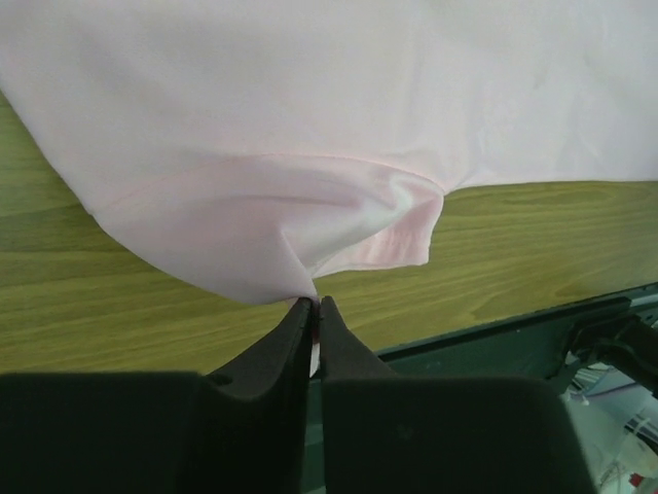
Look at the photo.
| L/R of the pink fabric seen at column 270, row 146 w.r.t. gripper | Left |
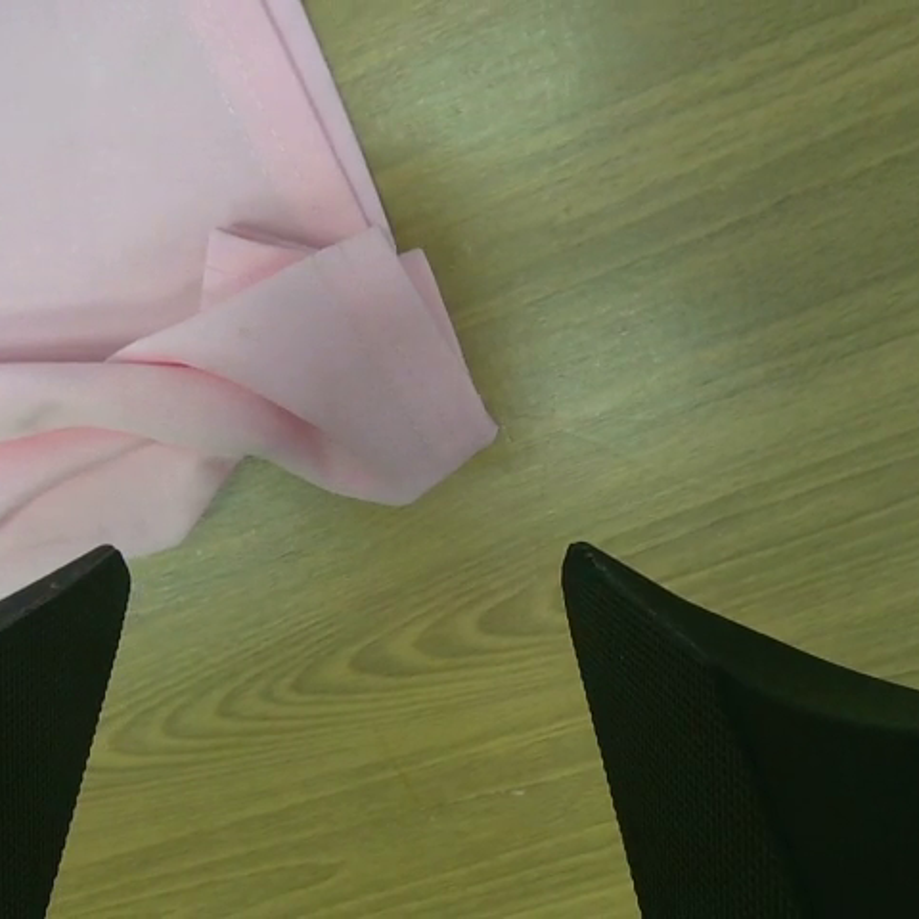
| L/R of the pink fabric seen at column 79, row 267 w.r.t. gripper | Left |
